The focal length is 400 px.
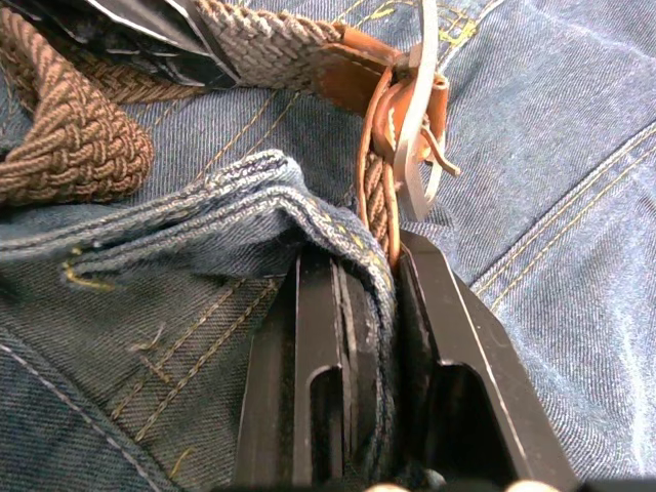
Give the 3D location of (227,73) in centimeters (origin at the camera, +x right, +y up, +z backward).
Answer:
(-2.8, 4.9, -11.6)

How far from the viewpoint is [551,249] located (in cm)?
11.9

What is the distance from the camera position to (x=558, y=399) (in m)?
0.096

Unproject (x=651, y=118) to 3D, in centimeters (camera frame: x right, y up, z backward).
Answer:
(12.0, 4.6, -14.7)

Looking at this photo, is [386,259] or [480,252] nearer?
[386,259]

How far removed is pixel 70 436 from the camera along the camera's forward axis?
8.4 cm

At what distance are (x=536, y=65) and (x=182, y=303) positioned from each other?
0.145 metres

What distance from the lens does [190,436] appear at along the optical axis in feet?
0.290

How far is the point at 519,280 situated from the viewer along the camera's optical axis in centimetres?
11.2

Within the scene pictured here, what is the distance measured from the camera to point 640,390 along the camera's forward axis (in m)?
0.105

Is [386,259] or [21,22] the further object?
[21,22]

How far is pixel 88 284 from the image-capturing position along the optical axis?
7.4cm

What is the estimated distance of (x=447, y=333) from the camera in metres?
0.061

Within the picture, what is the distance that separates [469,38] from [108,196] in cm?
12.9

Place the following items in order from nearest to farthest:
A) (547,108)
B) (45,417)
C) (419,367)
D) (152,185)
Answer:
1. (419,367)
2. (45,417)
3. (152,185)
4. (547,108)

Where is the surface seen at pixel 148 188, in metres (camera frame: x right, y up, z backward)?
(-0.049, 0.015, -0.112)

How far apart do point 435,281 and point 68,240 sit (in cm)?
6.4

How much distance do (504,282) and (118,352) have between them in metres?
0.099

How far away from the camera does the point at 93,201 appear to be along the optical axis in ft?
0.326

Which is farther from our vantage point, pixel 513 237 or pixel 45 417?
pixel 513 237

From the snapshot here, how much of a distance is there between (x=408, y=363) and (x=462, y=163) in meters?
0.080

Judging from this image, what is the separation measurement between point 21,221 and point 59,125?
2.3cm

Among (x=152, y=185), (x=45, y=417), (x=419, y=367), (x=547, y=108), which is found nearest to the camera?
(x=419, y=367)
